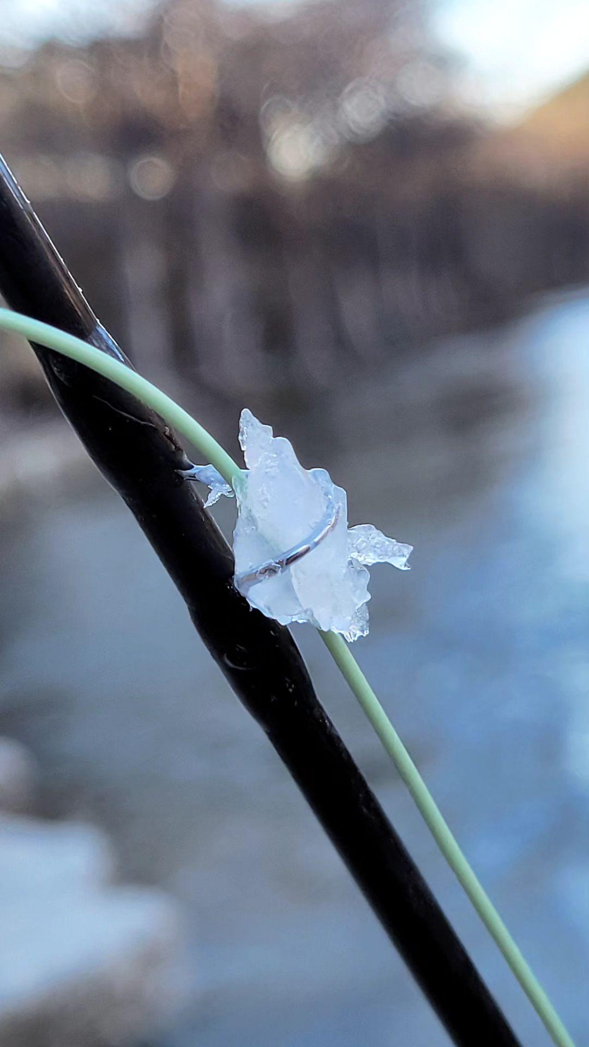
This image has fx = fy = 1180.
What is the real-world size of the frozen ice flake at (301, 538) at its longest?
~13 millimeters

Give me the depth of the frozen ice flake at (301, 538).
~62 millimeters

